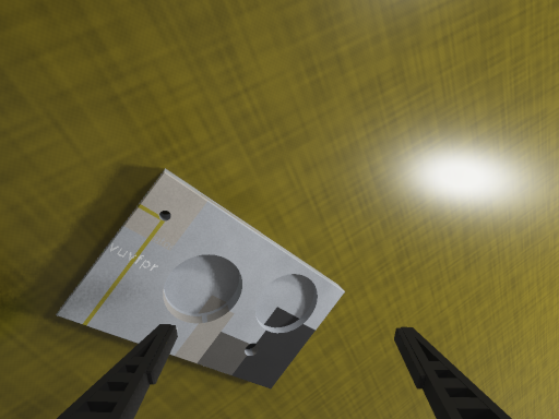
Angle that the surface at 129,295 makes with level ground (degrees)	0
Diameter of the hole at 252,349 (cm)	0.9
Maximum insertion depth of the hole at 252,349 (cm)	0.5
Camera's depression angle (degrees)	65
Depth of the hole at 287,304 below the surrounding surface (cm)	0.5
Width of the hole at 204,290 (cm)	3.8
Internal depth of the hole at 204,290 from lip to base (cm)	0.8
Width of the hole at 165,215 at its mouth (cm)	0.5
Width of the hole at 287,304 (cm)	3.8
